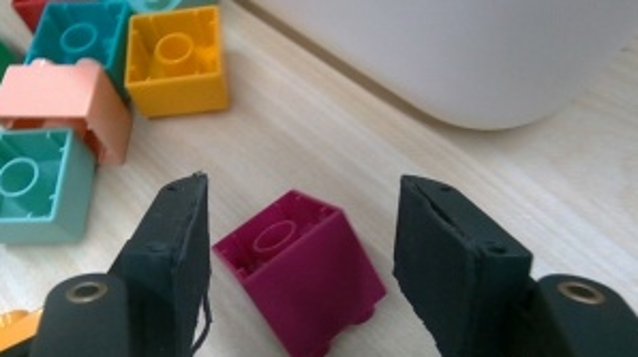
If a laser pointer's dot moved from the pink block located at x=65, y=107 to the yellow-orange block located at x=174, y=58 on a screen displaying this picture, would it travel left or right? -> Right.
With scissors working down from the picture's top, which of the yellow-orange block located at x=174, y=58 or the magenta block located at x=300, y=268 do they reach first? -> The yellow-orange block.
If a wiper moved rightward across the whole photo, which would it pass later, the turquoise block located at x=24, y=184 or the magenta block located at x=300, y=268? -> The magenta block.
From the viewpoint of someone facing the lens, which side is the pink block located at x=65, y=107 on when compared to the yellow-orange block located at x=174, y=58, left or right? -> Right.
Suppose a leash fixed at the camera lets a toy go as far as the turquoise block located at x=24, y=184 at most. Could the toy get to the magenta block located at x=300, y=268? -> Yes.
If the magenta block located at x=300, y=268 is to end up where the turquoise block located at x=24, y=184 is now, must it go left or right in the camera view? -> Left.
